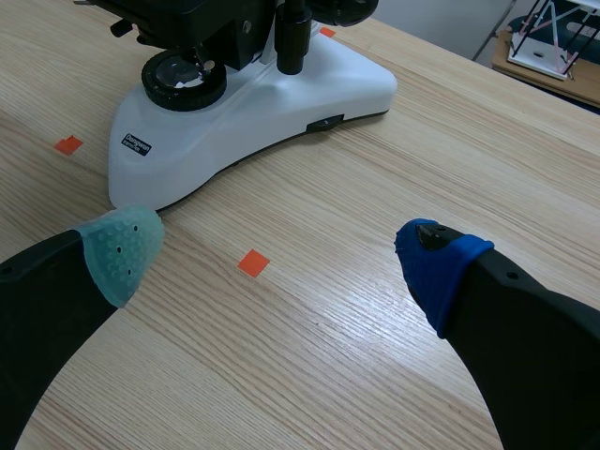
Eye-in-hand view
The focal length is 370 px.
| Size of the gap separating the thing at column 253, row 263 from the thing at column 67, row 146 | 195 millimetres |
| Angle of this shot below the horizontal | 60° |
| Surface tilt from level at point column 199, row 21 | 89° |
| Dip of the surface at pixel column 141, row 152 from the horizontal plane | 20° |
